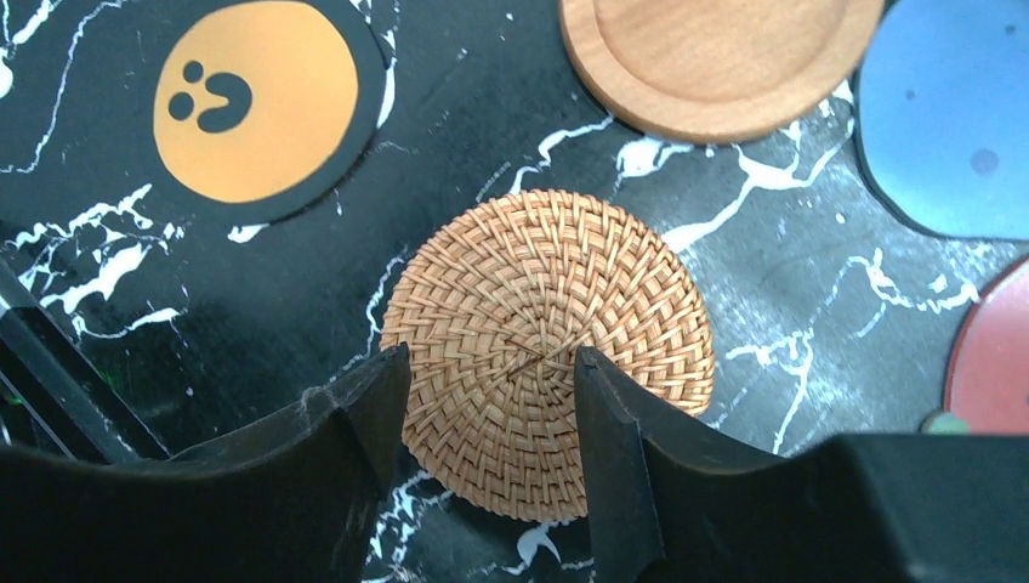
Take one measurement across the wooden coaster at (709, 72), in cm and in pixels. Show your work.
Actual size ≈ 7.5 cm
Edge pixels: (578, 71), (851, 71)
Size in the image = 851 − 578 = 273 px
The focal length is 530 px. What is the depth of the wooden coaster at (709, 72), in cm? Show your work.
Depth = focal length × actual size ÷ size in the image = 530 × 7.5 ÷ 273 = 14.6 cm
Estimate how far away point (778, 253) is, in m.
0.152
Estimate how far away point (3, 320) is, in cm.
19.1
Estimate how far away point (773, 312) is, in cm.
15.2
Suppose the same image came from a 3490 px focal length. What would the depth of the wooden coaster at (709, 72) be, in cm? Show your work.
Depth = focal length × actual size ÷ size in the image = 3490 × 7.5 ÷ 273 = 95.9 cm
